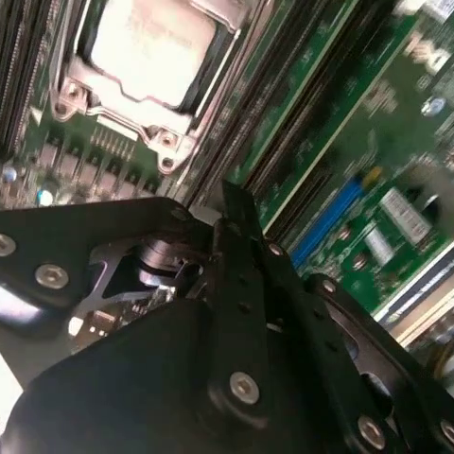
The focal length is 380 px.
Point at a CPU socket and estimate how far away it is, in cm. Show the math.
Pixel: (148, 61)
Opposite edges: (77, 33), (217, 90)
Apparent span = √((217 - 77)² + (90 - 33)²) = 151 px
True span ≈ 6.3 cm
Distance = focal length × true span / apparent span = 380 × 6.3 / 151 = 15.9 cm
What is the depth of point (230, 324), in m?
0.079
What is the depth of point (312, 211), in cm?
19.7
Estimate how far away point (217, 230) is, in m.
0.123
